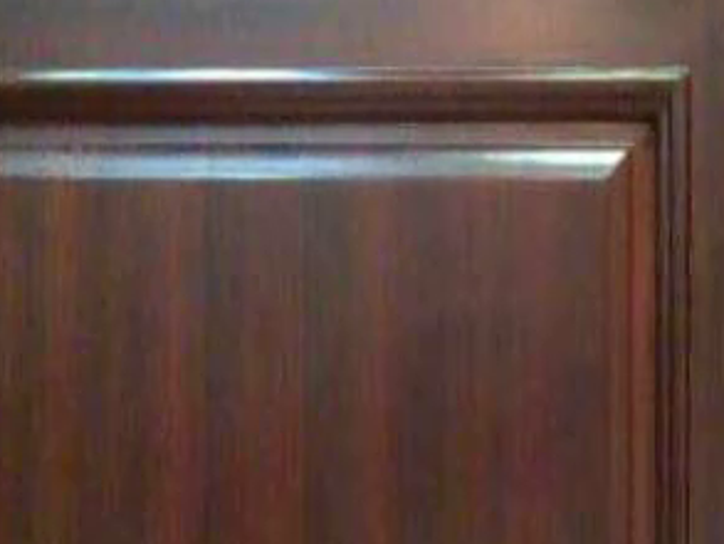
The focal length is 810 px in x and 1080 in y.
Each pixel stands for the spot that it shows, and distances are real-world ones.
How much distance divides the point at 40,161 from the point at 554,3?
0.313 metres

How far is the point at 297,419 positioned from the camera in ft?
1.603

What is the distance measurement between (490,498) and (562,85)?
188mm

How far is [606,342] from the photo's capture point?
17.98 inches

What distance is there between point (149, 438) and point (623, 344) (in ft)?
0.934

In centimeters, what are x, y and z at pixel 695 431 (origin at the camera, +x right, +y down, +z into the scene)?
(19.5, 7.0, 44.2)

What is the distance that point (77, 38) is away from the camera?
20.42 inches

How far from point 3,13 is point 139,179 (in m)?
0.109

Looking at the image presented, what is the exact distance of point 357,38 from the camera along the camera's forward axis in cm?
48.9

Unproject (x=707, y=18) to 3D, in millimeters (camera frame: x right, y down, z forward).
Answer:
(204, -113, 451)

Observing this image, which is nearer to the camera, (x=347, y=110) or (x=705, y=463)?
(x=705, y=463)

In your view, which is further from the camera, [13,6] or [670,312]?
[13,6]

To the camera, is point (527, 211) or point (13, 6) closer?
point (527, 211)

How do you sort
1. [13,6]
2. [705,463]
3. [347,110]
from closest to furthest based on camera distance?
[705,463]
[347,110]
[13,6]

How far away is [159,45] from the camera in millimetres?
509

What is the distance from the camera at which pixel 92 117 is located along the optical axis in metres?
0.515

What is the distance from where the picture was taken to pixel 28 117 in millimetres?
522

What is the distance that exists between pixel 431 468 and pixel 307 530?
0.258ft

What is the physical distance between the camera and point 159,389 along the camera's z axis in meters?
0.504

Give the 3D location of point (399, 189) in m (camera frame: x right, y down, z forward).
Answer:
(0.024, -0.036, 0.483)

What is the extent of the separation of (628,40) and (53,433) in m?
0.384

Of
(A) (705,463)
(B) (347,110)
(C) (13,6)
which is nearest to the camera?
(A) (705,463)

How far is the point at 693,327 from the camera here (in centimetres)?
44.5
